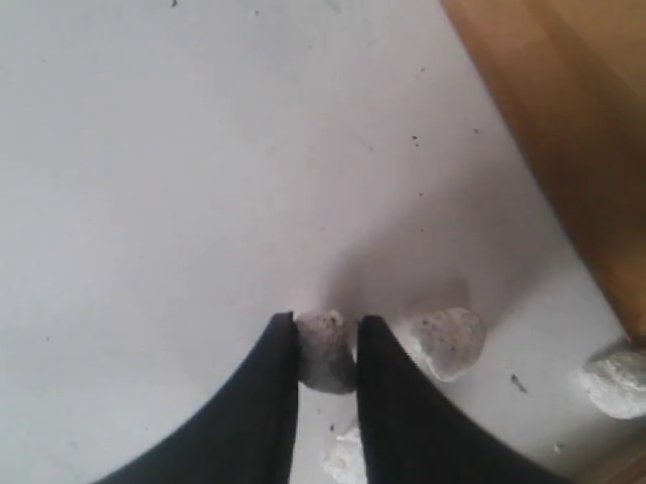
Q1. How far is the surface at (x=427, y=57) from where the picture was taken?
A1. 5.5 inches.

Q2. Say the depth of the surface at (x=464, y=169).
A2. 5.6 inches.

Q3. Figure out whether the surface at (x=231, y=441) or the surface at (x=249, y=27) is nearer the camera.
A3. The surface at (x=231, y=441).

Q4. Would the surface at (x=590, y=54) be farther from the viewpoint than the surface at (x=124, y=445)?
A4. No.

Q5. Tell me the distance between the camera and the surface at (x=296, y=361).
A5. 4.0 inches.

